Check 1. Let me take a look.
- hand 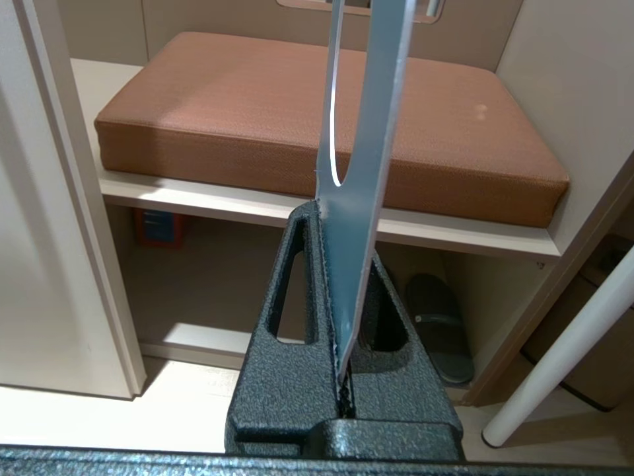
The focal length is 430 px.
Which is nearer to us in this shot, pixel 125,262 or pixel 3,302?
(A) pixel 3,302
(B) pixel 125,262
(A) pixel 3,302
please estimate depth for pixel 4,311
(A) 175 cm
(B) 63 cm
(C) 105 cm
(B) 63 cm
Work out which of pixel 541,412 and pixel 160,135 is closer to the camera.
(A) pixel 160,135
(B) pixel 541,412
(A) pixel 160,135
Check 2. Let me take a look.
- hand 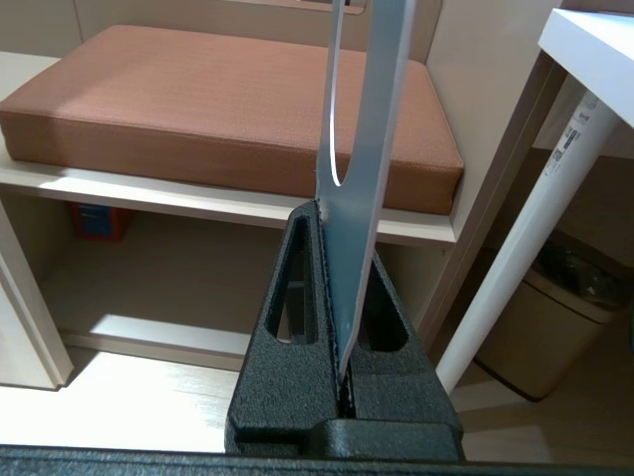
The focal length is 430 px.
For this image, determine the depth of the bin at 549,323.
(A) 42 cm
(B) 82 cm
(B) 82 cm
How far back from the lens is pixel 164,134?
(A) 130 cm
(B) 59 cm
(B) 59 cm
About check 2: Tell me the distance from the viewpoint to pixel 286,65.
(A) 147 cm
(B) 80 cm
(B) 80 cm
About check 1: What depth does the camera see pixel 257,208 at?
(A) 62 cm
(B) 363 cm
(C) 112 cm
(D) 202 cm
(A) 62 cm
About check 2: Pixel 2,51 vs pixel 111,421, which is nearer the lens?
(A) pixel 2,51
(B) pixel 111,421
(B) pixel 111,421
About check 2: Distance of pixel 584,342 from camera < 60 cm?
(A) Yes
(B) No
(B) No
